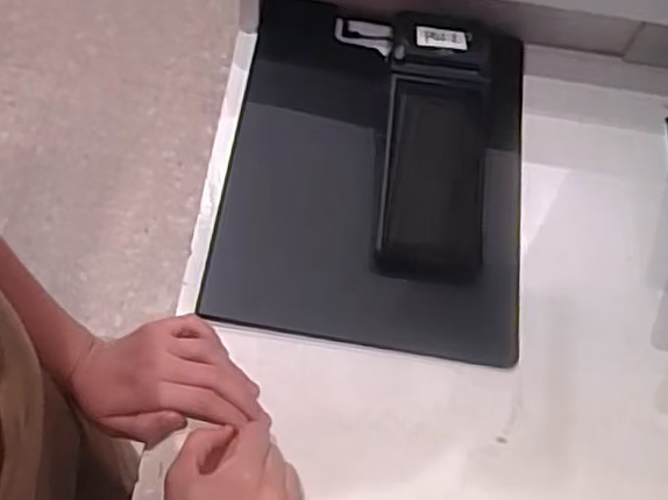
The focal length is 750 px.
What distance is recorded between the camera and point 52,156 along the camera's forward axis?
151.4 centimetres

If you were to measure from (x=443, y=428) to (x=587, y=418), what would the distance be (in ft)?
0.350

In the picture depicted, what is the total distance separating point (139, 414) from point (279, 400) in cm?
9.8

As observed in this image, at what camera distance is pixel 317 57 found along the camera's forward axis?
2.165ft

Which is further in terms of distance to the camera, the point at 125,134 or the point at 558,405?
the point at 125,134

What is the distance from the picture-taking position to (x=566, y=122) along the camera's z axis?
676mm

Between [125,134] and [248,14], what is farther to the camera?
[125,134]

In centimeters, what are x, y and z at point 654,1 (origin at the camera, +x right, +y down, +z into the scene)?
(24.0, -18.6, 57.9)

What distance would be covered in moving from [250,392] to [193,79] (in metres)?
1.249

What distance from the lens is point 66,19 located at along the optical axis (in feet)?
5.456

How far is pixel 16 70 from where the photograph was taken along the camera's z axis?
5.196ft

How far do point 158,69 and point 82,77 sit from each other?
167 mm

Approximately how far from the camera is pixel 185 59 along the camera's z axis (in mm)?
1658

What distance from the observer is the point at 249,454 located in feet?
1.536

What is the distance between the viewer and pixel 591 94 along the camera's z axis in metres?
0.692

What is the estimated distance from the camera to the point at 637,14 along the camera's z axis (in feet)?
1.950

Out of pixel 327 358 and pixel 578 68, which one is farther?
pixel 578 68

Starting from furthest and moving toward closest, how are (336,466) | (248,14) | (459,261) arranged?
(248,14), (459,261), (336,466)

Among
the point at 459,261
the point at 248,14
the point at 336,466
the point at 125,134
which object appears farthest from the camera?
the point at 125,134

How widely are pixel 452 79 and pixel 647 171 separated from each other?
0.191 meters

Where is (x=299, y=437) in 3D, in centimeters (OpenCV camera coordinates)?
(-2.4, 13.0, 51.9)

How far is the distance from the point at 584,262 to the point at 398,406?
19.9 cm

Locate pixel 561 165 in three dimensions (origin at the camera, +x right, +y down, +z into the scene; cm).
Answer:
(19.4, -7.2, 65.6)
